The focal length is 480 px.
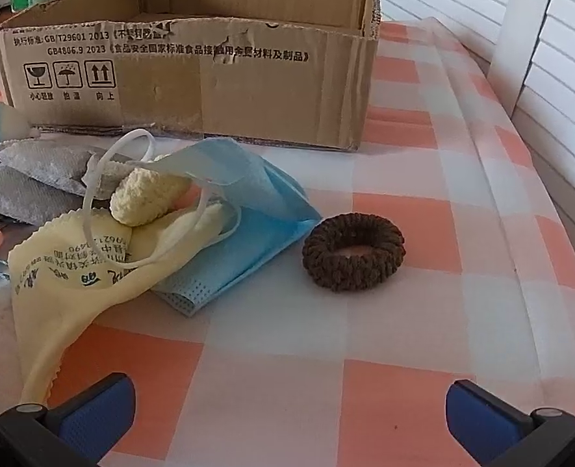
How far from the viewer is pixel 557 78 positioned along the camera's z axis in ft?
1.211

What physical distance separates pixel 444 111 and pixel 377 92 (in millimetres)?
55

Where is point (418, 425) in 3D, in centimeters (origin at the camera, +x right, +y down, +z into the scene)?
(4.8, 6.9, 16.2)

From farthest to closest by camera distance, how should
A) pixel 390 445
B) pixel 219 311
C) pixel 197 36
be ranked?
pixel 197 36 > pixel 219 311 > pixel 390 445

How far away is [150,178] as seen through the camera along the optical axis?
211 mm

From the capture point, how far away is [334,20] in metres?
0.470

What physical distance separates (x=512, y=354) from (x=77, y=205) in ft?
0.698

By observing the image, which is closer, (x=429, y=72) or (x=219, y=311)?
(x=219, y=311)

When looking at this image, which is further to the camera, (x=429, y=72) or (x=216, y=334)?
(x=429, y=72)

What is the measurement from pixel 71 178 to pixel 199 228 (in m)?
0.068

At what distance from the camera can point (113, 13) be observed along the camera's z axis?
0.428 meters

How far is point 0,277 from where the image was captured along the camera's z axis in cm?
20.6

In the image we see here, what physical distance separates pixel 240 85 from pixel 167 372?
0.172m

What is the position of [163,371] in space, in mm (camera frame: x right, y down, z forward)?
(-48, 52, 176)

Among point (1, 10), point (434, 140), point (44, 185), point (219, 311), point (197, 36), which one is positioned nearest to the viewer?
point (219, 311)

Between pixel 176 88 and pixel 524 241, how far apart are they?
22.0 centimetres

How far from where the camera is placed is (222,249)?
0.701 ft

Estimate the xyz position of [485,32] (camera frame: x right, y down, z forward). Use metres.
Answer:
(0.229, -0.238, 0.499)

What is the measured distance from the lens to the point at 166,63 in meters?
0.270

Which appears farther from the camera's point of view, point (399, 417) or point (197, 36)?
point (197, 36)

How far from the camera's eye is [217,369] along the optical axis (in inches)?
7.03

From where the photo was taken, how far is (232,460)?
149mm

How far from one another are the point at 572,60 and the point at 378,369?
337 millimetres
